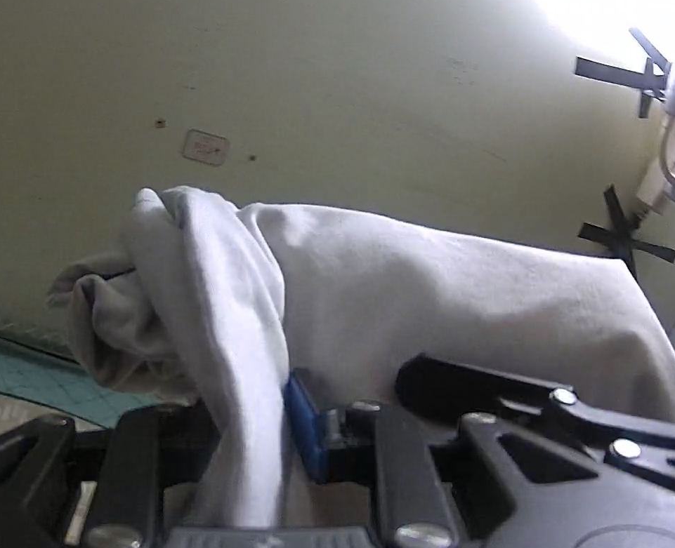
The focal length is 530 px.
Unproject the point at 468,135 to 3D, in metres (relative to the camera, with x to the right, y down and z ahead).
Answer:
(0.121, -0.124, 0.454)

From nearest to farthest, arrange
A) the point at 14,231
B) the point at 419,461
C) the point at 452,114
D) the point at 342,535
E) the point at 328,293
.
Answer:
the point at 342,535 → the point at 419,461 → the point at 328,293 → the point at 14,231 → the point at 452,114

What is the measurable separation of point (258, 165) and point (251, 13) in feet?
0.410

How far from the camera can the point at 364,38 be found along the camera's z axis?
395mm

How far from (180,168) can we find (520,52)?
32.2 centimetres

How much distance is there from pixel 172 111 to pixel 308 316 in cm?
30.0

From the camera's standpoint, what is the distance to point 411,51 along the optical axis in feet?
1.339

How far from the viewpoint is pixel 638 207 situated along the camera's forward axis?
552mm

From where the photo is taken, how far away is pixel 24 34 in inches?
12.36

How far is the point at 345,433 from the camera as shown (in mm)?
104

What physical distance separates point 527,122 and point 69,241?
1.394 feet

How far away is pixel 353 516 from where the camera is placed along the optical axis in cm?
11.7

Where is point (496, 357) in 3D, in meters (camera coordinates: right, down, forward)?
(0.047, 0.024, 0.148)

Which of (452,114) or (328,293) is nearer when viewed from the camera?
(328,293)

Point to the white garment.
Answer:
(429, 296)

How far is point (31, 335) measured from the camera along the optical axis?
359mm

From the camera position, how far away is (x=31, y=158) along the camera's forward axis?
342 millimetres
